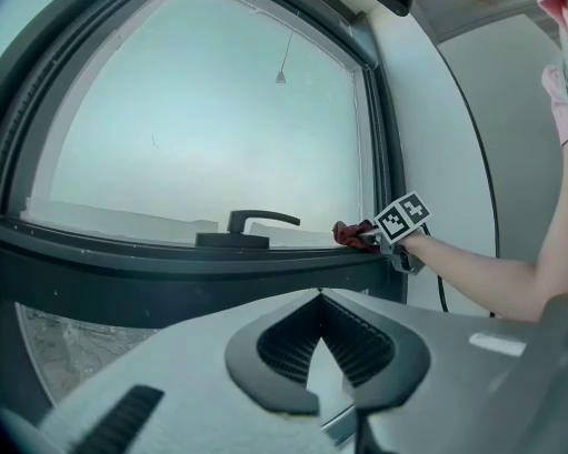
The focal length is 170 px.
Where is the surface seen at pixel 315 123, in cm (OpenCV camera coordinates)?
(7.8, -28.5, 40.6)

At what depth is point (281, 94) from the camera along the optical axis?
1.166ft

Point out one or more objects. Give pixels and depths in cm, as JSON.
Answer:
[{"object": "cloth", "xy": [351, 233], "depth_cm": 39.4}]

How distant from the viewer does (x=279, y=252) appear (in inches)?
11.28

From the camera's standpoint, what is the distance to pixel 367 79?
0.474m

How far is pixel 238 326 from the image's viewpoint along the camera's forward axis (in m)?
0.073

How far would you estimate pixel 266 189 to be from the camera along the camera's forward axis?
0.338 metres

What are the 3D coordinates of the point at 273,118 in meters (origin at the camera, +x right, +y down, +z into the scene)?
(-0.031, -0.250, 0.346)

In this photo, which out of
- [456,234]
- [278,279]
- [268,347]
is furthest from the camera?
[456,234]

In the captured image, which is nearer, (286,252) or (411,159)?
(286,252)

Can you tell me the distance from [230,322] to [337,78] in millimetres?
747

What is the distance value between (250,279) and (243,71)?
1.460 feet

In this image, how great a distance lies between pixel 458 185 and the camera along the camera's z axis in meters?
0.314

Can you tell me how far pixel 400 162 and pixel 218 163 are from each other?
1.745 ft

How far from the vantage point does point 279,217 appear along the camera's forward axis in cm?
30.0

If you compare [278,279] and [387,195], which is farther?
[387,195]

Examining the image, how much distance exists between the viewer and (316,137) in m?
0.407

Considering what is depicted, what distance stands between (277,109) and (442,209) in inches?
21.22
